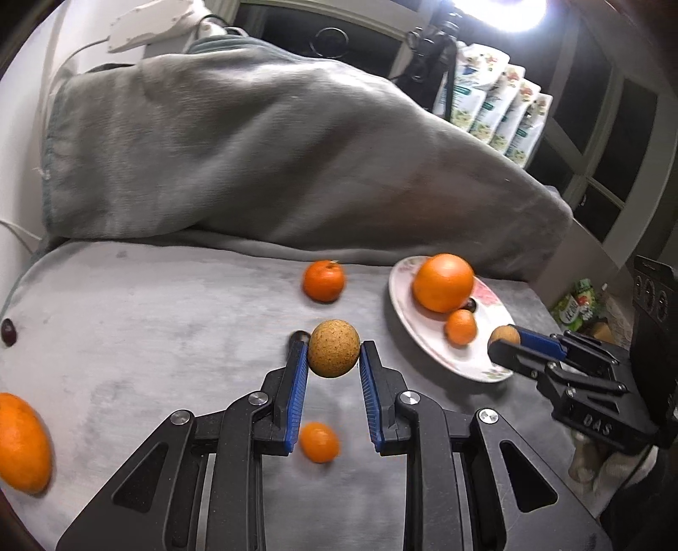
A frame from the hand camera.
Looking through the camera, the spot at pixel (296, 289) is about 254 millimeters away.
The segment joining the spot at pixel (296, 289) and the spot at pixel (391, 378) has a length of 174 millimeters.
The spot at pixel (525, 436) lies at roughly 179 millimeters from the camera.
The direct distance between the spot at pixel (525, 436) and the spot at pixel (242, 186) works out to 379 millimeters.
The depth of the spot at pixel (455, 387) is 214 millimeters.
The distance between the lens and the spot at pixel (227, 168) is 200 millimeters.
Between the spot at pixel (242, 186) and the spot at pixel (216, 409), the one more in the foreground is the spot at pixel (216, 409).
